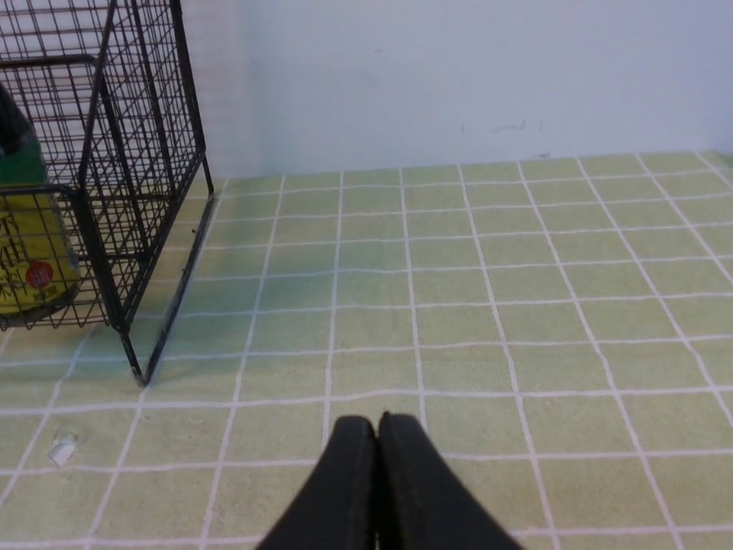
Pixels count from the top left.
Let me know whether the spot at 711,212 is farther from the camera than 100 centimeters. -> No
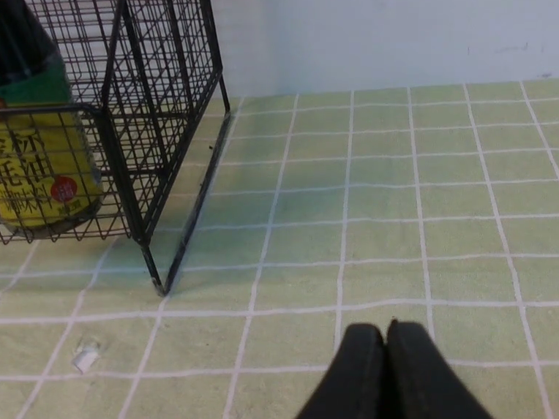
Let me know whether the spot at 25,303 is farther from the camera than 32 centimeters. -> Yes
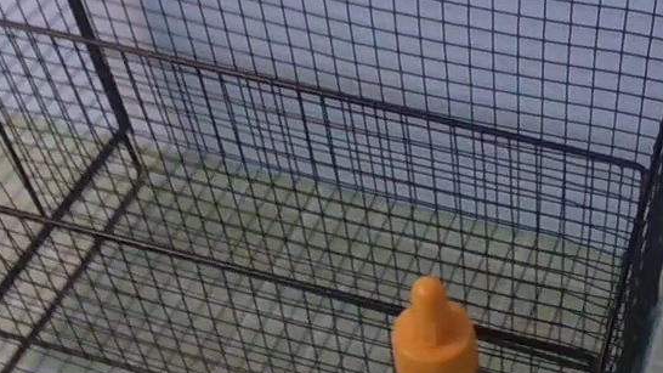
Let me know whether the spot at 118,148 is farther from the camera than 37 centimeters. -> Yes
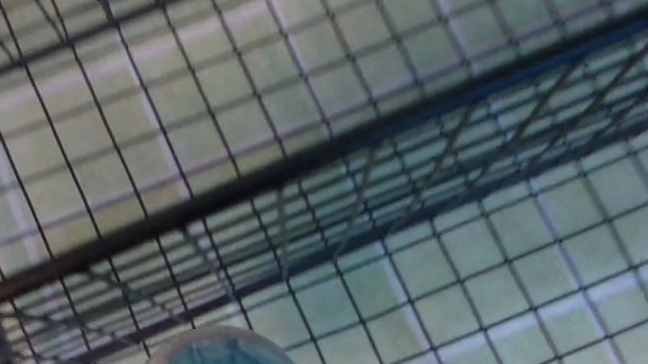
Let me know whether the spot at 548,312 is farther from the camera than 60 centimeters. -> No
